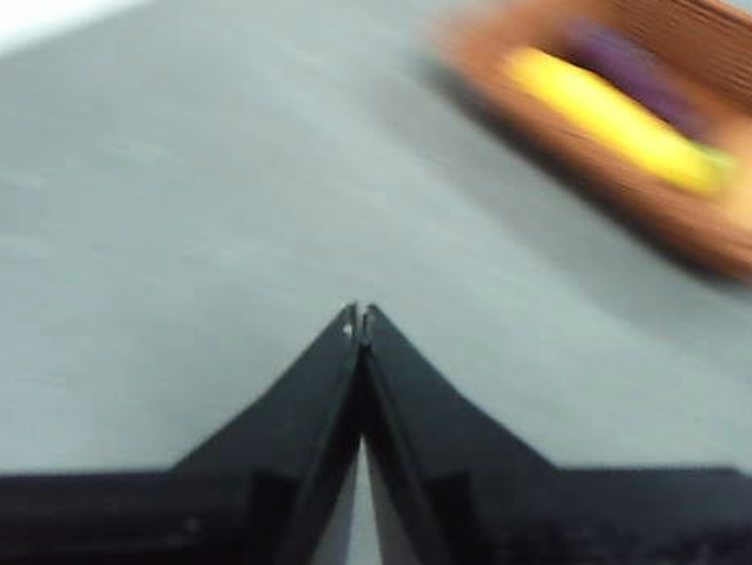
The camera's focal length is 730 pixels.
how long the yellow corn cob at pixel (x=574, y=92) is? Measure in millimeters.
about 176mm
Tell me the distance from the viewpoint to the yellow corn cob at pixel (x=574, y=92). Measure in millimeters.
about 496mm
